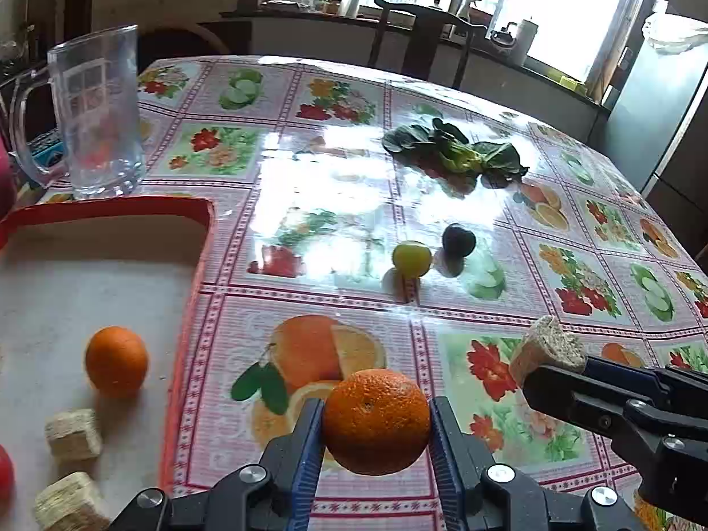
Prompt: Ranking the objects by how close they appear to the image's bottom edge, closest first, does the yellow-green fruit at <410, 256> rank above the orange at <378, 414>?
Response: no

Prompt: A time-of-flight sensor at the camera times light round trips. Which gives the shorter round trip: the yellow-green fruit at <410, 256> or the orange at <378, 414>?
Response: the orange

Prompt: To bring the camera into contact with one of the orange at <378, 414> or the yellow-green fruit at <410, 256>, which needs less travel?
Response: the orange

